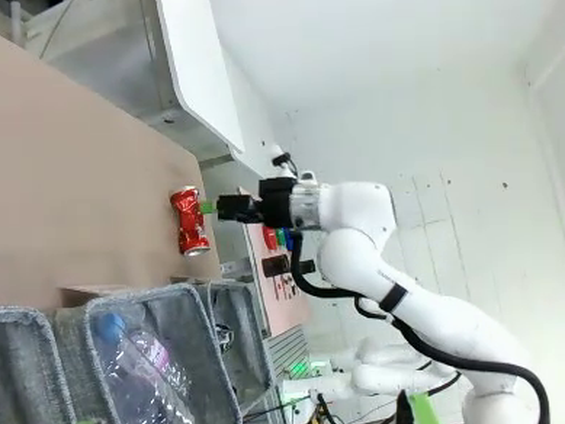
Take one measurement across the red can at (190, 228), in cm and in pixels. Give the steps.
Real size ≈ 12.6 cm
Edges: (181, 189), (196, 254)
Apparent size = √((196 - 181)² + (254 - 189)²) = 67 px
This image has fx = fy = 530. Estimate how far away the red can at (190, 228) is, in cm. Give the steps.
Distance from the camera = focal length × real size / apparent size = 530 × 12.6 / 67 = 99.7 cm
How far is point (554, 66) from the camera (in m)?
2.794
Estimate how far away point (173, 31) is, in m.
1.300
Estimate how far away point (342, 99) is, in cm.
358.0
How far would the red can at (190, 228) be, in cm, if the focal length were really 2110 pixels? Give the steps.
Distance from the camera = focal length × real size / apparent size = 2110 × 12.6 / 67 = 396.8 cm
